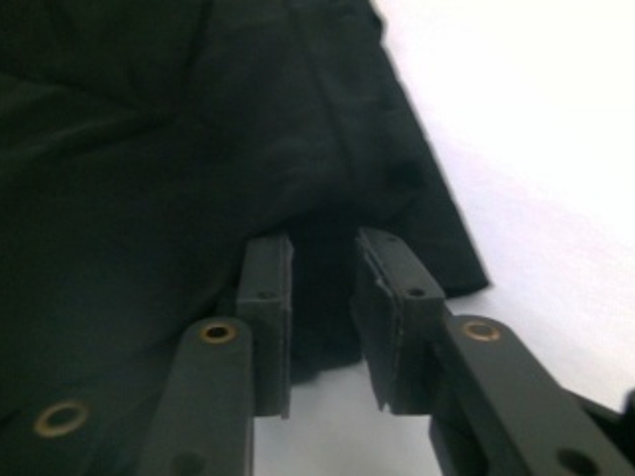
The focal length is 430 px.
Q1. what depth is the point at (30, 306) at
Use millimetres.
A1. 135 millimetres

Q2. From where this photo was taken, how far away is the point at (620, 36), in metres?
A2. 0.196 metres

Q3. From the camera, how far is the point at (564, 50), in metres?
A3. 0.188 metres

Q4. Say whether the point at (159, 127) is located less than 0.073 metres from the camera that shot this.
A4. nope

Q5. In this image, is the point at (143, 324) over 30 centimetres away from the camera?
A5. nope

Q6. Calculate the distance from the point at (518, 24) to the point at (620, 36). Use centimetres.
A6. 4.4 centimetres

